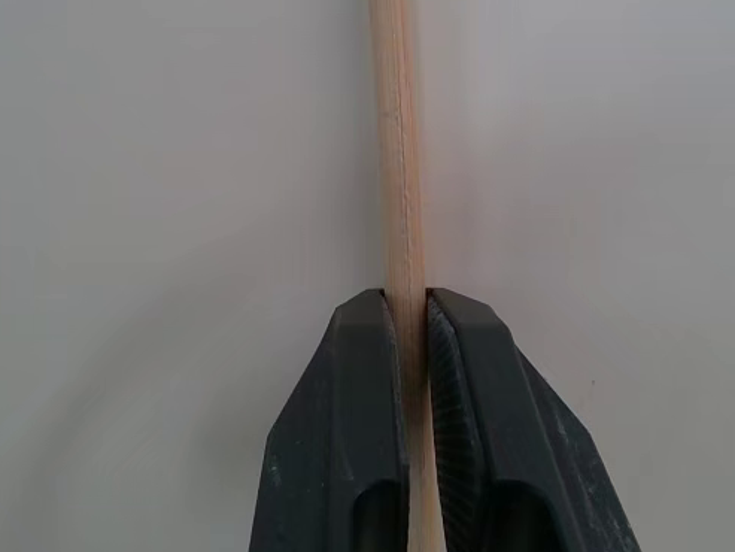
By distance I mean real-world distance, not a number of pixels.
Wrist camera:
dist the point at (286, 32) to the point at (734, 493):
11.4cm.
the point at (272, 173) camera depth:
10.4cm.
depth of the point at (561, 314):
10.6cm.
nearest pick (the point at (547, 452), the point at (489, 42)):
The point at (547, 452).
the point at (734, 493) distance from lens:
10.5cm.
